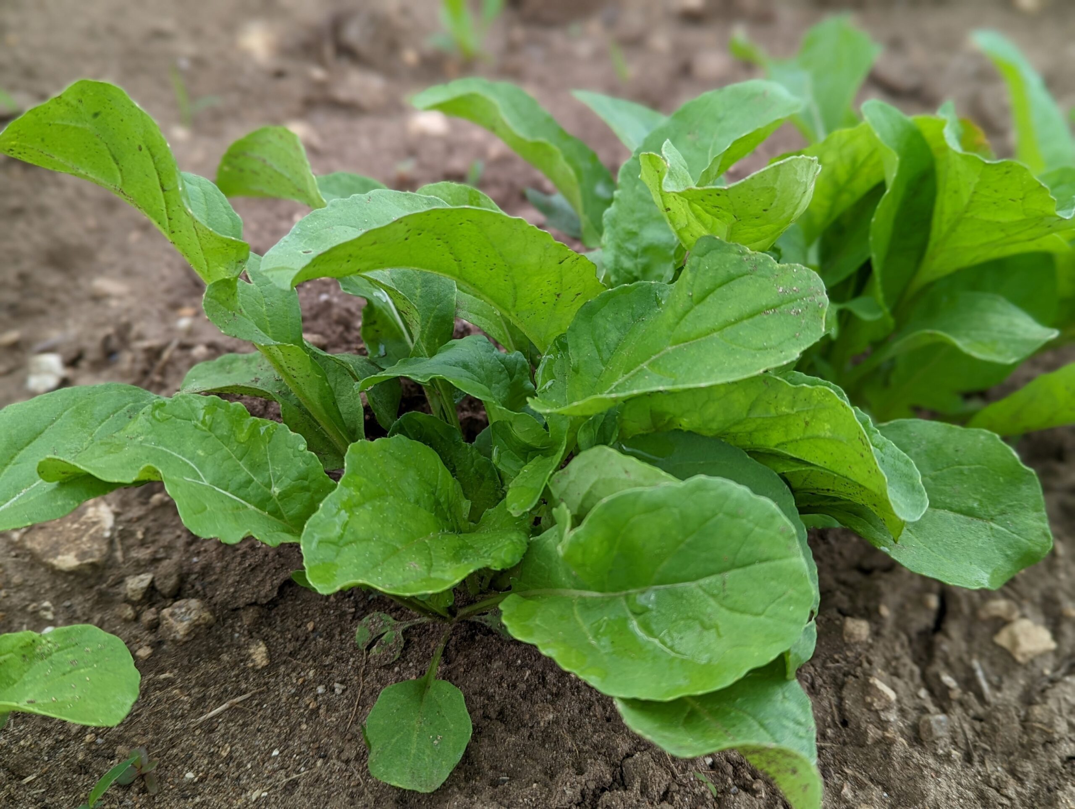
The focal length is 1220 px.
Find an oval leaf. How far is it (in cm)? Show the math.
Pixel: (664, 591)
Edge pixels: (503, 617), (804, 567)
Apparent span = √((804 - 503)² + (617 - 567)²) = 305 px
Actual span ≈ 6.0 cm
Depth = focal length × actual span / apparent span = 1220 × 6.0 / 305 = 24.0 cm
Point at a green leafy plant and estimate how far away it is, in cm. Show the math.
Pixel: (125, 777)
Edge pixels: (79, 807), (155, 761)
Apparent span = √((155 - 79)² + (807 - 761)²) = 89 px
Actual span ≈ 1.9 cm
Depth = focal length × actual span / apparent span = 1220 × 1.9 / 89 = 26.0 cm
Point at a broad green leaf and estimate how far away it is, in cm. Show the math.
Pixel: (442, 249)
Edge pixels: (294, 230), (603, 288)
Apparent span = √((603 - 294)² + (288 - 230)²) = 314 px
Actual span ≈ 6.5 cm
Depth = focal length × actual span / apparent span = 1220 × 6.5 / 314 = 25.3 cm
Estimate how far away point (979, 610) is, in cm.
34.3
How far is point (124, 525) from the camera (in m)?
0.317
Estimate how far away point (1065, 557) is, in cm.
36.2
